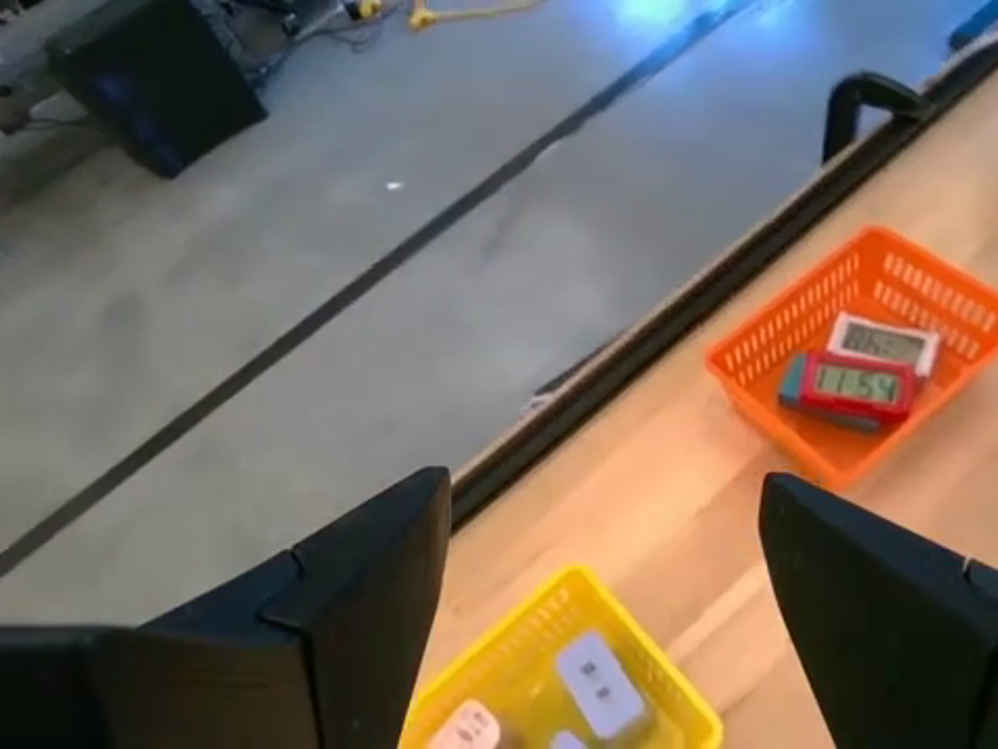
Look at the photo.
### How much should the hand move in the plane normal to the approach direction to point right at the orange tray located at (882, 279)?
21.7 cm to the right, 3.4 cm down

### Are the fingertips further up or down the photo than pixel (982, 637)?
up

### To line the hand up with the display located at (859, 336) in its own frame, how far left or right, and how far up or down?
19.7 cm to the right, 6.6 cm down

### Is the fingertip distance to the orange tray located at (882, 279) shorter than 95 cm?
yes

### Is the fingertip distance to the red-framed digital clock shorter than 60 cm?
yes

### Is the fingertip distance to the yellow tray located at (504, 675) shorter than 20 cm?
no

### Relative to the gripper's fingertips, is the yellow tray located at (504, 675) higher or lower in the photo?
lower

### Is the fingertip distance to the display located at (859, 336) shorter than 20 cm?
no

